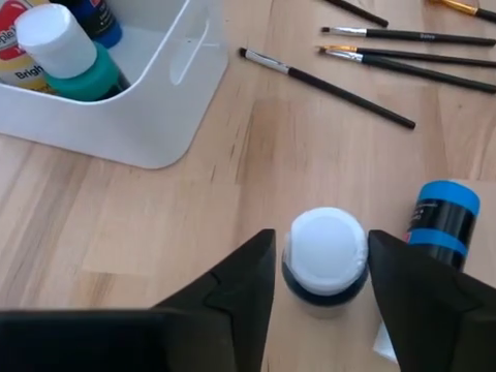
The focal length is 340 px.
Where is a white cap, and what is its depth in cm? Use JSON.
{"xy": [323, 258], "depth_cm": 10.1}
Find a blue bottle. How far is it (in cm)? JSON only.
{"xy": [444, 217], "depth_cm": 17.6}
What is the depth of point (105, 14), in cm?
26.1
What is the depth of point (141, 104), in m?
0.171
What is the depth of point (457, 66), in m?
0.262
